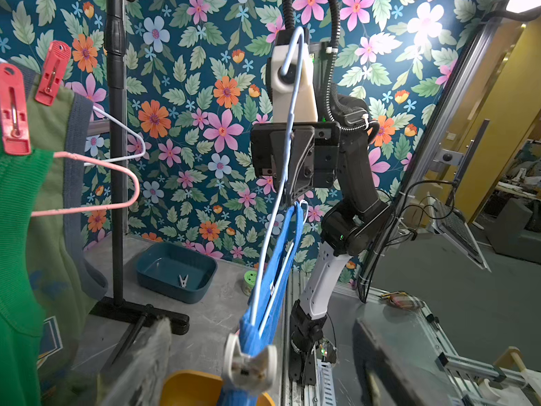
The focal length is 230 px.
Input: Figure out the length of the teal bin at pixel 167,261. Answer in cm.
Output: close to 25.0 centimeters
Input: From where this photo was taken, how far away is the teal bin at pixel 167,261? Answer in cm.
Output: I'd say 84.9 centimeters.
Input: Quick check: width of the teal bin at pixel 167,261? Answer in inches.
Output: Maybe 7.0 inches.
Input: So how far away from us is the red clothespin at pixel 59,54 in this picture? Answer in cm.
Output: Roughly 21.4 centimeters.
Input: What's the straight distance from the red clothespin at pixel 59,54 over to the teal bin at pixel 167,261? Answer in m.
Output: Roughly 0.739 meters.
